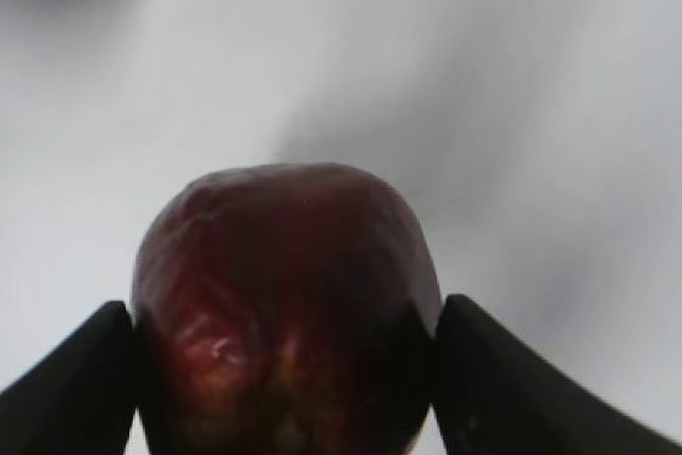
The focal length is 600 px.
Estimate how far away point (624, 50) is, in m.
0.22
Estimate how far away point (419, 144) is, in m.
0.24
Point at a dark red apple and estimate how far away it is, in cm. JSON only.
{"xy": [287, 295], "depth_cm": 9.5}
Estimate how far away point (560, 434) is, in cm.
7.5
